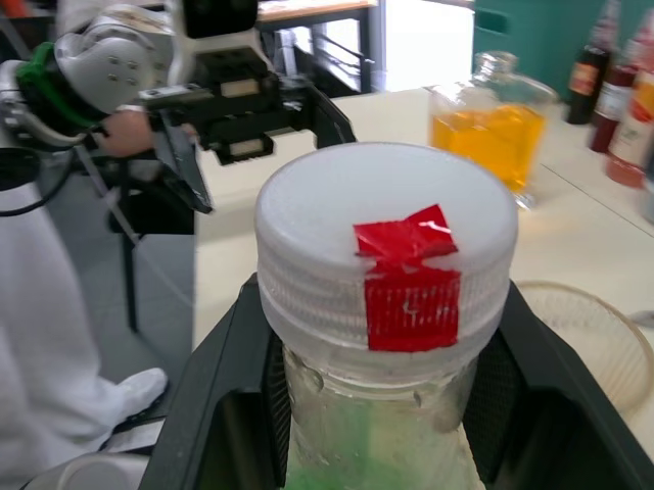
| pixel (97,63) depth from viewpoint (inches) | 10.3 |
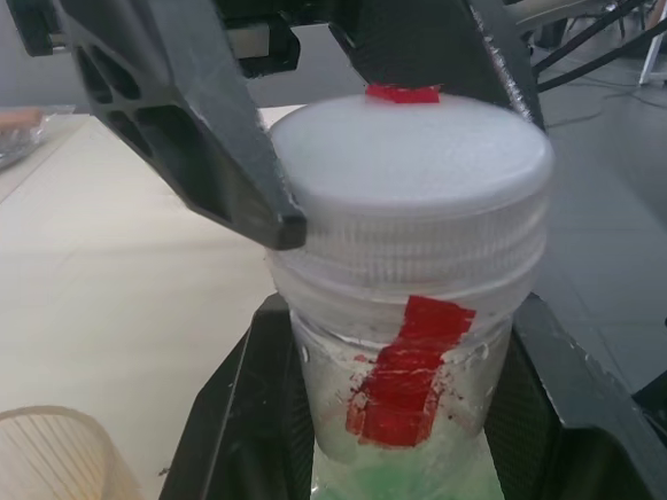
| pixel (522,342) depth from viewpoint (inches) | 2.4 |
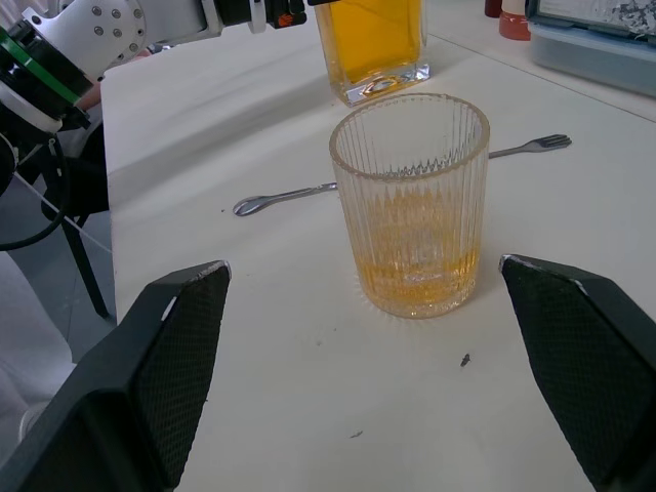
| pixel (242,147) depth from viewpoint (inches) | 14.5 |
